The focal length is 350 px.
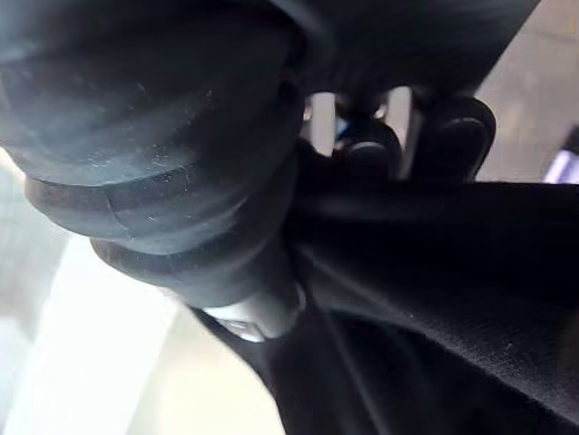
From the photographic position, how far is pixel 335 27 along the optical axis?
2.48 inches

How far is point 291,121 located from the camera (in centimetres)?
6.7

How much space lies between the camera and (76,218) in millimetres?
66

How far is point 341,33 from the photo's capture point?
0.215 ft

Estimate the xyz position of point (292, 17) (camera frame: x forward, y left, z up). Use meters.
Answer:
(0.057, -0.001, 0.032)

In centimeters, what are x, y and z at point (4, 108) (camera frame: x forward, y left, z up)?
(5.8, 4.6, 1.7)

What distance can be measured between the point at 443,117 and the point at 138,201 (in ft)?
0.242

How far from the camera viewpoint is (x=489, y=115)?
0.091m

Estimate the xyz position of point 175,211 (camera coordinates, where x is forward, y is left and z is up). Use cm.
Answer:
(6.2, 2.0, 0.1)

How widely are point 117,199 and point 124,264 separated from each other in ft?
0.047

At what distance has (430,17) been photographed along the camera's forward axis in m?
0.067

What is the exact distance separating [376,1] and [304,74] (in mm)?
19

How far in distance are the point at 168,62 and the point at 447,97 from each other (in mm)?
69

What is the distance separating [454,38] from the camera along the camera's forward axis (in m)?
0.072

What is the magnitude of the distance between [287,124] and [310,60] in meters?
0.014

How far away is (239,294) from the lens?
0.088 metres

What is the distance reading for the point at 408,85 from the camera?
0.285 feet

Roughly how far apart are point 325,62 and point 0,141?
0.063 m
